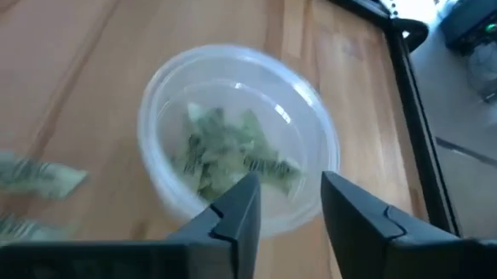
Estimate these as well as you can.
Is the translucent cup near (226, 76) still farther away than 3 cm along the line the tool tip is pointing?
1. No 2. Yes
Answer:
2.
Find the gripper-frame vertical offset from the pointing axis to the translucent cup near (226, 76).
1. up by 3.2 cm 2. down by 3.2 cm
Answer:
1.
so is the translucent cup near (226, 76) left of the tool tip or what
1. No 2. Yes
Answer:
2.
